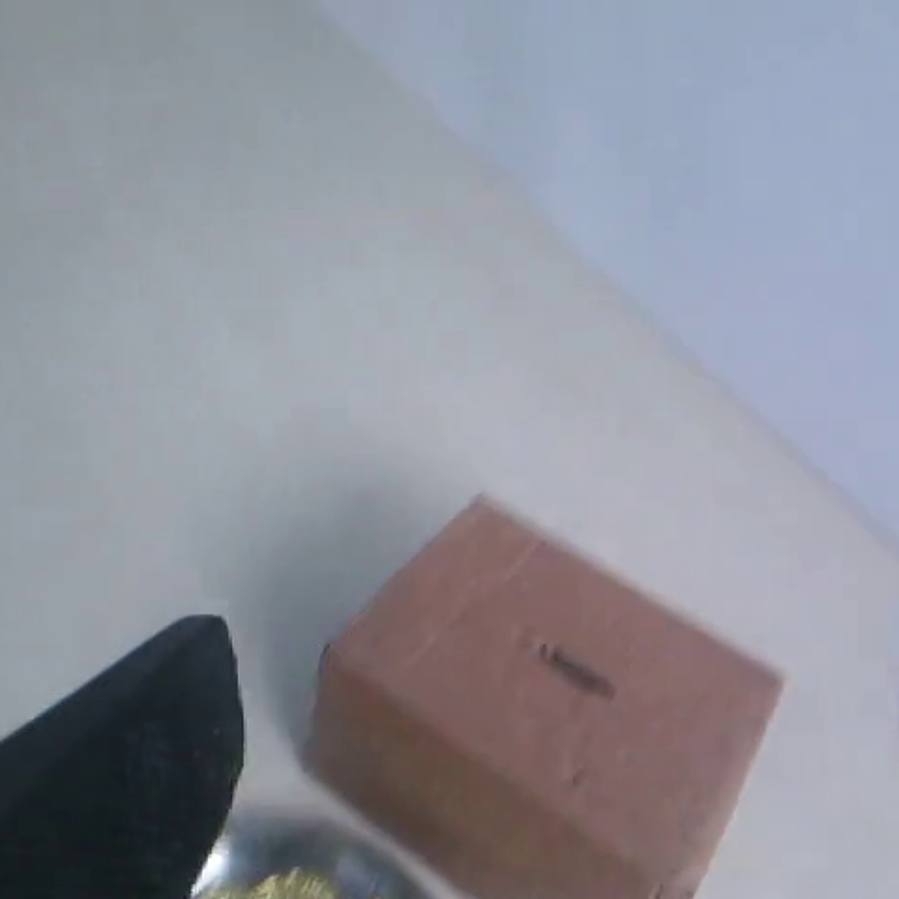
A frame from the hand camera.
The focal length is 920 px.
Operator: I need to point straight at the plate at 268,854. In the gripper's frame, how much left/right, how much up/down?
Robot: 14.0 cm to the left; 29.1 cm down
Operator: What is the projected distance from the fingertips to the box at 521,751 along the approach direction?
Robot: 23.9 cm
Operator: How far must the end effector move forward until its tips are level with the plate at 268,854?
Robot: 25.6 cm
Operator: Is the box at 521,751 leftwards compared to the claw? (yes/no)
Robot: Yes
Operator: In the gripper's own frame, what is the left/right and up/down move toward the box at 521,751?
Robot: 1.4 cm to the left; 21.6 cm down
